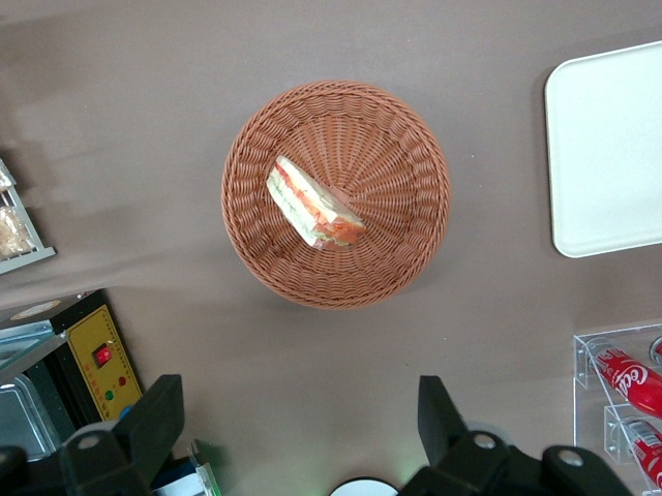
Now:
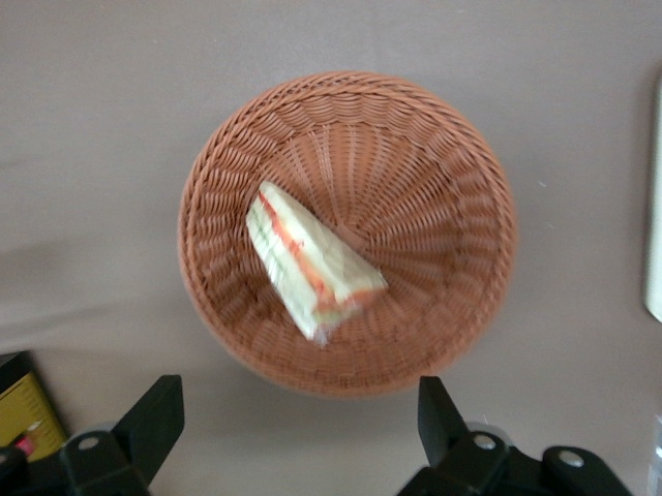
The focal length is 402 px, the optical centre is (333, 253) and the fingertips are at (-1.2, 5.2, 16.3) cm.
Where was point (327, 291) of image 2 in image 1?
[323, 217]
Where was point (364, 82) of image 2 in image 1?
[344, 86]
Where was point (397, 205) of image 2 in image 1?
[371, 171]
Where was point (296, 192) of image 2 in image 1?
[301, 163]
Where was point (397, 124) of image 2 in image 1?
[368, 115]
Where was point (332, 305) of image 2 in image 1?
[326, 226]
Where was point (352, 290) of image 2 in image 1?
[339, 219]
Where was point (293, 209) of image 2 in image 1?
[299, 171]
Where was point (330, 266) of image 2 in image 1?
[324, 203]
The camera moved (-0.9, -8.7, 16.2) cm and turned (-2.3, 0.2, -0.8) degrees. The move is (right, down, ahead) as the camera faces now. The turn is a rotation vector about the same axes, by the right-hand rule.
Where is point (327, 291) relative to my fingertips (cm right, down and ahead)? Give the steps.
Match in image 1: (323, 217)
Lens distortion: small
Corrected for the turn = (323, 217) rotated by (2.3, -0.2, 0.8) degrees = (322, 201)
Parallax in y = 201 - 291 = -90 px
Pixels from centre = 201 - 253 = -52 px
Depth = (focal length * move down - pixels from centre * move ahead) / parallax = (402 * (-8.7) - (-52) * 16.2) / (-90) = (-3497.4 - (-842.4)) / (-90) = -2655 / (-90) = 29.5 cm
Right of the camera = (x - centre x) * depth / focal length = (327 - 333) * 29.5 / 402 = -0.4 cm
Down from the camera = (y - centre y) * depth / focal length = (291 - 253) * 29.5 / 402 = 2.8 cm
Offset = (right, down, depth) - fingertips = (-0.4, 2.8, 29.5) - (-1.2, 5.2, 16.3) = (0.8, -2.4, 13.2) cm
Would the fingertips close on that exact spot? no
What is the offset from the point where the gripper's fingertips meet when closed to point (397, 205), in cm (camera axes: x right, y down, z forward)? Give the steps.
Match in image 1: (371, 171)
Lens distortion: small
Corrected for the turn = (371, 171) rotated by (2.3, -0.2, 0.8) degrees = (371, 155)
Parallax in y = 155 - 205 = -50 px
Pixels from centre = 155 - 253 = -98 px
Depth = (focal length * move down - pixels from centre * move ahead) / parallax = (402 * (-8.7) - (-98) * 16.2) / (-50) = (-3497.4 - (-1587.6)) / (-50) = -1909.8 / (-50) = 38.2 cm
Right of the camera = (x - centre x) * depth / focal length = (397 - 333) * 38.2 / 402 = 6.1 cm
Down from the camera = (y - centre y) * depth / focal length = (205 - 253) * 38.2 / 402 = -4.6 cm
Offset = (right, down, depth) - fingertips = (6.1, -4.6, 38.2) - (-1.2, 5.2, 16.3) = (7.3, -9.8, 21.9) cm
Would the fingertips close on that exact spot? no
